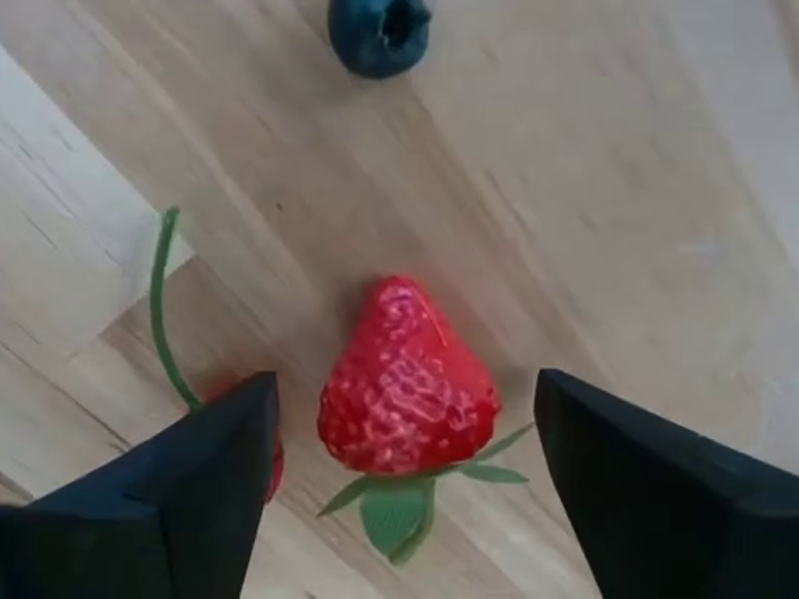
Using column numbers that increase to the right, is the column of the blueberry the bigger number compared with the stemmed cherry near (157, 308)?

yes

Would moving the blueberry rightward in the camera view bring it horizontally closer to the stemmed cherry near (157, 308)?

no

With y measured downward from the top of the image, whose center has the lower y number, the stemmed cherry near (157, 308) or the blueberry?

the blueberry

